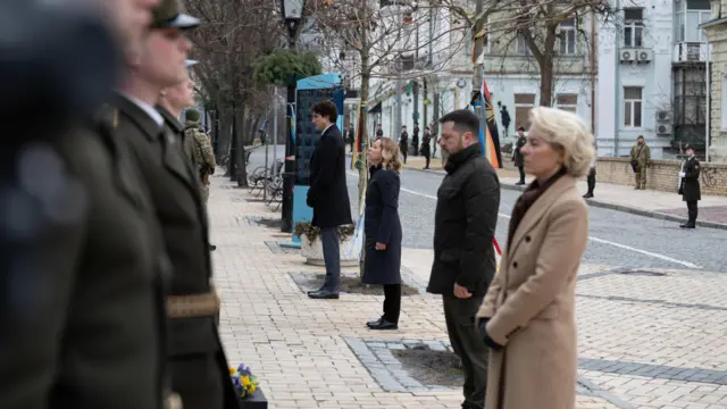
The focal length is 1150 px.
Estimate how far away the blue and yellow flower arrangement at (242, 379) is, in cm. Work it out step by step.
Edges: (239, 365), (251, 395)
Actual size ≈ 14.6 cm
Size in the image = √((251 − 239)² + (395 − 365)²) = 32 px
Distance = focal length × actual size ÷ size in the image = 1150 × 14.6 ÷ 32 = 524.7 cm
